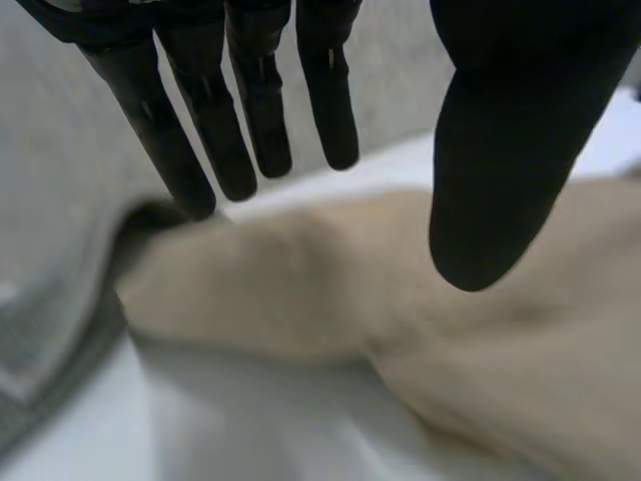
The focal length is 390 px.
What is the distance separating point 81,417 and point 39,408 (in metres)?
0.032

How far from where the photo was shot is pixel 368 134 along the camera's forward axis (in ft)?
2.437

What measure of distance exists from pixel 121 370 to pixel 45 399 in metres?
0.046

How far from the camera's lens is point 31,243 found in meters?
0.554

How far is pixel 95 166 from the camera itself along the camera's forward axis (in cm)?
56.1

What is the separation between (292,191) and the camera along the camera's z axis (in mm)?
588

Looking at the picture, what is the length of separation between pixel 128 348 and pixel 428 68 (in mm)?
716

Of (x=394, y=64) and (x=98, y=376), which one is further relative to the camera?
(x=394, y=64)

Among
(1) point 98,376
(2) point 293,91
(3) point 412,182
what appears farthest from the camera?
(2) point 293,91

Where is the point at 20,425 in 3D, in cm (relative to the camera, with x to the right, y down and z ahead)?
(-18.6, 11.3, 24.2)

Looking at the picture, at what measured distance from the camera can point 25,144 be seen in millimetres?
518

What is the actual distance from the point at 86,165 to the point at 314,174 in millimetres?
338

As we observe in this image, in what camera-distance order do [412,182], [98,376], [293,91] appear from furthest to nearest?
[293,91] > [412,182] > [98,376]

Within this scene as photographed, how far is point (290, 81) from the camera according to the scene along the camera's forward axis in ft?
2.133

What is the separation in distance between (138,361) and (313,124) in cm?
51.4

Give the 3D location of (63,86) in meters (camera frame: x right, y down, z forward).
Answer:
(-0.343, -0.209, 0.518)

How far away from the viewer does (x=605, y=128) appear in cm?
51.7

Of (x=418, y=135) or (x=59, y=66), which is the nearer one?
(x=59, y=66)

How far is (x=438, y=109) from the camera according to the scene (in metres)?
0.797

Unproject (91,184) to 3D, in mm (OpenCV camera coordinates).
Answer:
(-333, -85, 566)

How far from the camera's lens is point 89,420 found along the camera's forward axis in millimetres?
242

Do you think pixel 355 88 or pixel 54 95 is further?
pixel 355 88

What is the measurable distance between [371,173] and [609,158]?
28.5cm
